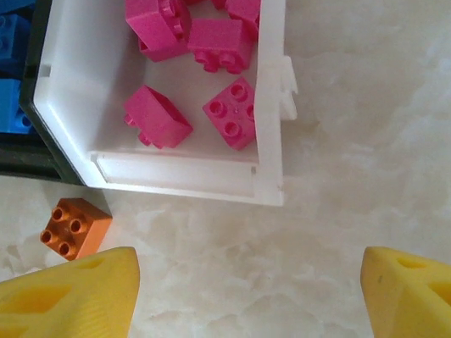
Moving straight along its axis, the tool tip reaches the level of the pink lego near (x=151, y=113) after 11.5 centimetres.
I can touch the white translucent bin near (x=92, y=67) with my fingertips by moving 8.7 centimetres left, 2.7 centimetres up and 11.6 centimetres forward.
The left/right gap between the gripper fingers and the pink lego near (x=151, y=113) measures 5.8 centimetres left.
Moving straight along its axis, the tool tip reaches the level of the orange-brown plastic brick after 9.8 centimetres.
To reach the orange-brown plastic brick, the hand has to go left.
